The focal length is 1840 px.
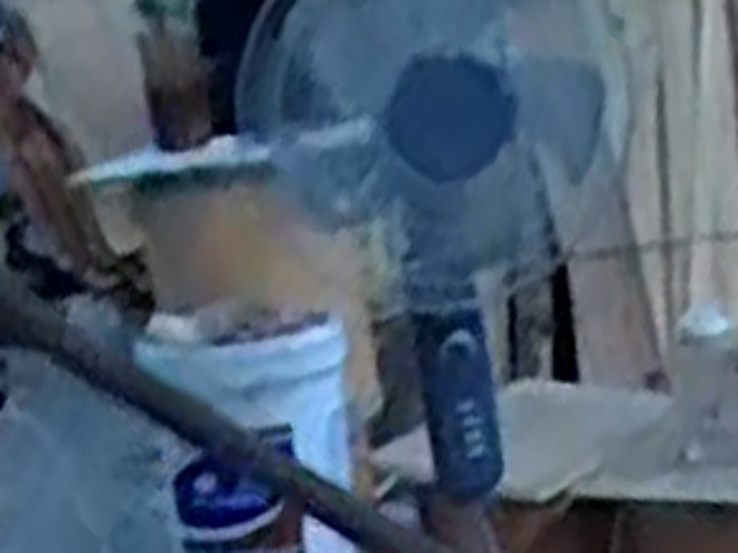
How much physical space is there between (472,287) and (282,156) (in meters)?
0.29

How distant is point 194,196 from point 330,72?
73.4 centimetres

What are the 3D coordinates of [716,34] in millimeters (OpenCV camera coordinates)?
(496, -346, 2652)

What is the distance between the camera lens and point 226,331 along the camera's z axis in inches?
100.47

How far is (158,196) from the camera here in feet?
8.60

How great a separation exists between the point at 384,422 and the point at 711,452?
48.0 centimetres

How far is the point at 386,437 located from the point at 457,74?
1113 millimetres

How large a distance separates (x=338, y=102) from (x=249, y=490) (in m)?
0.92

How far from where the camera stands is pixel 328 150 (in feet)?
5.93

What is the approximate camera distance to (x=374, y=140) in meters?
1.77

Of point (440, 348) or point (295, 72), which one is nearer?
point (295, 72)

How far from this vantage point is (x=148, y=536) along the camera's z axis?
275.5 centimetres

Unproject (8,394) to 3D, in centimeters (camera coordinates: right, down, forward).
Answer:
(-56.8, 18.6, 288.3)

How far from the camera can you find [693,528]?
2567mm

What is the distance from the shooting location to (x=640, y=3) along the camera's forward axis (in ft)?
8.73

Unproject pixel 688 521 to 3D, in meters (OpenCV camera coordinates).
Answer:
(0.442, 0.339, 2.557)

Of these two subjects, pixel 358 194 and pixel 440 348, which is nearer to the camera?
pixel 358 194

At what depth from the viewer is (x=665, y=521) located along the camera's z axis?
8.379 ft

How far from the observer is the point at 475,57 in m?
1.73

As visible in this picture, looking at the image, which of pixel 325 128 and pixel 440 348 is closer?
pixel 325 128

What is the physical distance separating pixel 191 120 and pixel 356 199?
3.699 feet
